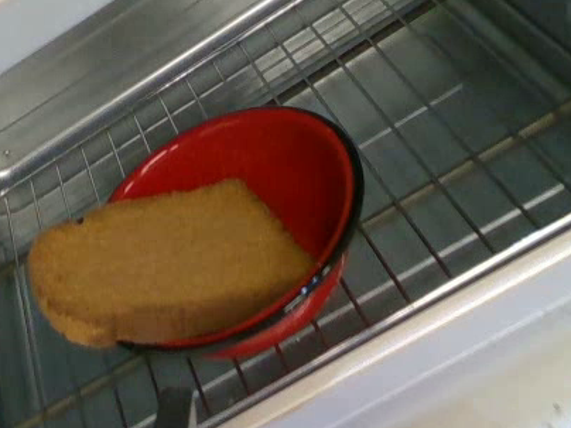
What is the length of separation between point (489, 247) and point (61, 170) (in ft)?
1.119

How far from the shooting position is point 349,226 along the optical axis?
38.9 centimetres

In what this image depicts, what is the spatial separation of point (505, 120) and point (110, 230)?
23.1cm

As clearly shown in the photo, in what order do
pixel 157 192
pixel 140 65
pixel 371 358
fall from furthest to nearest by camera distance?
pixel 140 65 → pixel 157 192 → pixel 371 358

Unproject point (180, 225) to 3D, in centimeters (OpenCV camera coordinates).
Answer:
(-5.5, 0.6, 44.6)

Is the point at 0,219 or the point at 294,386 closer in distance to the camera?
the point at 294,386

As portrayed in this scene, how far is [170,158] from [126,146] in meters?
0.151

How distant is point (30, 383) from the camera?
0.523 metres

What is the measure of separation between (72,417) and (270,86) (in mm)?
261

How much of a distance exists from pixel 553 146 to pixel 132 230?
0.748ft

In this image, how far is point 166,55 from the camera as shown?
0.634m

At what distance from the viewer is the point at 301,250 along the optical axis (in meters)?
0.432

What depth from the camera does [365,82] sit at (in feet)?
1.880

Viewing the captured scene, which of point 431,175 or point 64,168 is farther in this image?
point 64,168

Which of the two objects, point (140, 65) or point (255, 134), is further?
point (140, 65)

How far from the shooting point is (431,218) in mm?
477

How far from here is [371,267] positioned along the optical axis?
0.459 m

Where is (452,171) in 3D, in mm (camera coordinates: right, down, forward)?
(94, -24, 493)

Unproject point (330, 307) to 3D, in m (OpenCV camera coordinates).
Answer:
(0.023, 0.049, 0.446)

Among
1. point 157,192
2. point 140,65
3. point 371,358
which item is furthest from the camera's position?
point 140,65

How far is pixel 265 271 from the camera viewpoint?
16.39 inches

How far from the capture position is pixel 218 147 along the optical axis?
480 mm

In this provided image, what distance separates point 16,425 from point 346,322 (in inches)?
8.07
